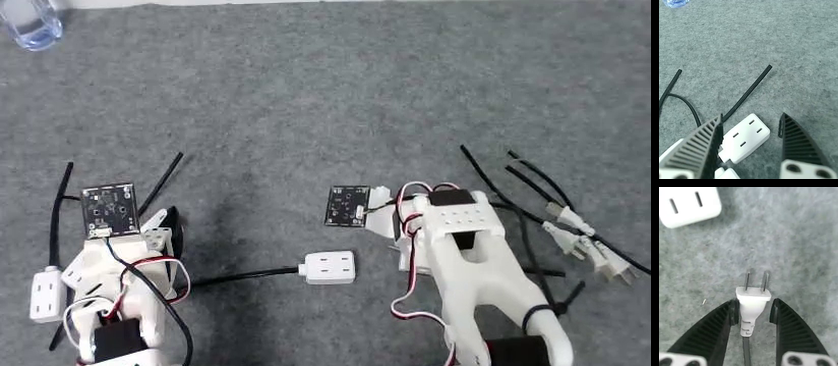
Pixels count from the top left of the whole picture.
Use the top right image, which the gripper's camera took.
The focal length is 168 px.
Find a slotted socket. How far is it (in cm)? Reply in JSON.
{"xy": [746, 141], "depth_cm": 17.2}
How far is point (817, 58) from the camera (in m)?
0.243
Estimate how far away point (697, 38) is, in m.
0.296
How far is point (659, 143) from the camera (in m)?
0.201
